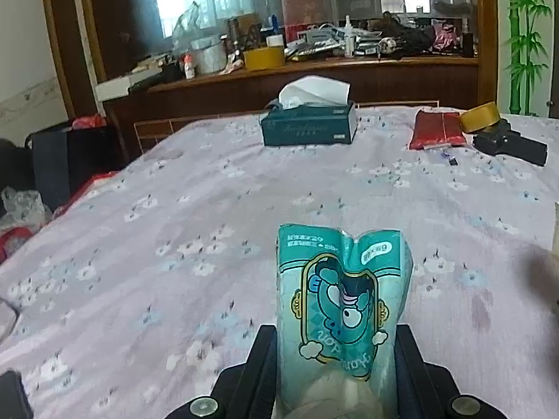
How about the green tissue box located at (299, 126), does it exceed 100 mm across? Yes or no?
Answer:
no
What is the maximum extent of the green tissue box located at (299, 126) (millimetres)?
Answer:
153 mm
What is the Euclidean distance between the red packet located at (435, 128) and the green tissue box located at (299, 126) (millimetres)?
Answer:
218 mm
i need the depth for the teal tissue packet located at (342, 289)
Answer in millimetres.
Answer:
116 mm
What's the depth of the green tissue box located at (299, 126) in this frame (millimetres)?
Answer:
565 mm
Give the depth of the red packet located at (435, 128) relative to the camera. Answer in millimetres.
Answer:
561 mm
